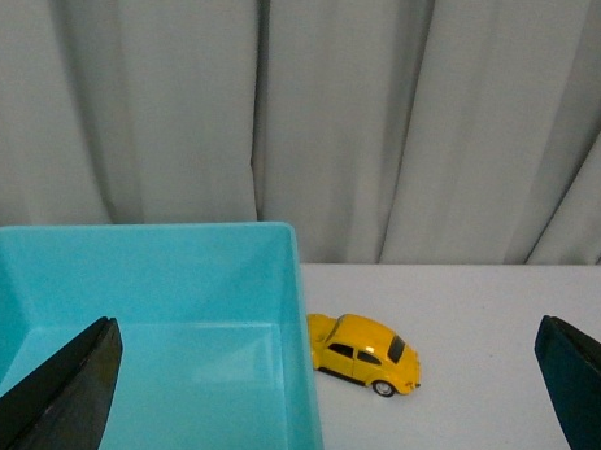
(1) Give me the range from the camera to the toy @ 365,353.
A: 15.4 inches
B: 33.3 inches
Solution: A
(2) Please tell me the depth of the table @ 482,426 as seen from the camera.
A: 9.4 inches
B: 15.3 inches
C: 5.8 inches
Solution: B
(3) Report the depth value at point 425,60.
A: 27.4 inches
B: 9.7 inches
C: 46.0 inches
D: 16.3 inches
Solution: D
(4) Find the distance between point 558,297 and the camera.
A: 11.5 inches
B: 20.2 inches
Solution: B
(5) What distance separates point 30,285 from the camera?
A: 25.0 inches
B: 16.4 inches
Solution: B
(6) Looking at this photo, is point 412,95 or point 282,433 farther from where the picture was taken?
A: point 412,95
B: point 282,433
Solution: A
(7) i need the depth for point 357,46
A: 16.0 inches
B: 3.6 inches
C: 1.7 inches
D: 7.6 inches
Solution: A
